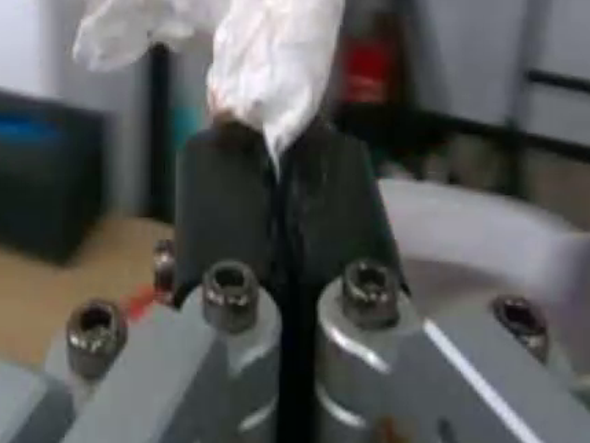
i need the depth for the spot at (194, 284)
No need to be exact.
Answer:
The camera is 98 mm from the spot at (194, 284).
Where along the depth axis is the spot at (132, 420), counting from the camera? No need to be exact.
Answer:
About 72 mm.
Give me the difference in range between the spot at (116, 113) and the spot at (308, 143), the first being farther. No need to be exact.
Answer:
Depth difference is 837 mm.
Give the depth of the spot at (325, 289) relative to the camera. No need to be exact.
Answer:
Maybe 101 mm.
